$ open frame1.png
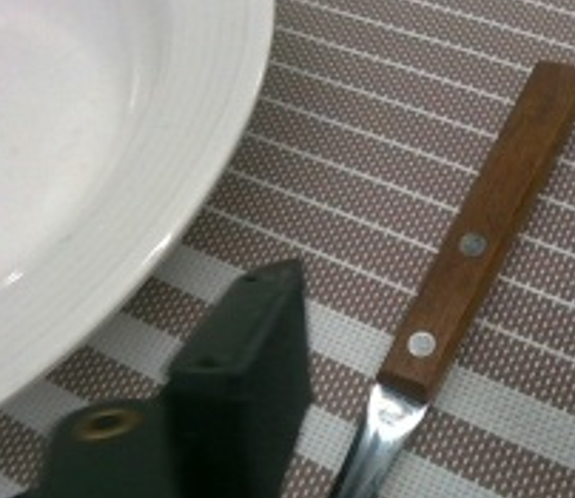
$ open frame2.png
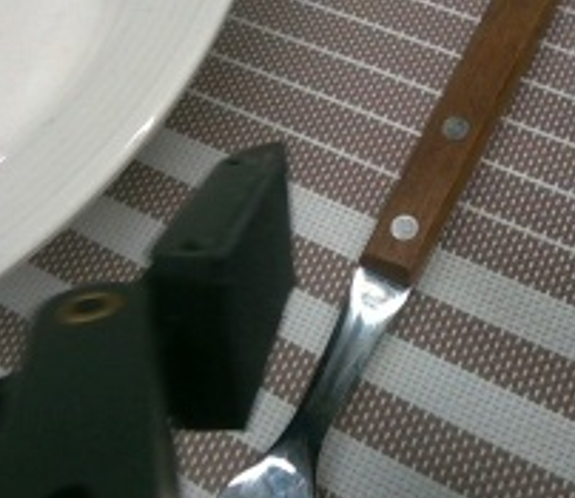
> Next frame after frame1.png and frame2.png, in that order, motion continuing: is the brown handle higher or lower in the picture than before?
higher
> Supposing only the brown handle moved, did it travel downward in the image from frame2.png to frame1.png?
yes
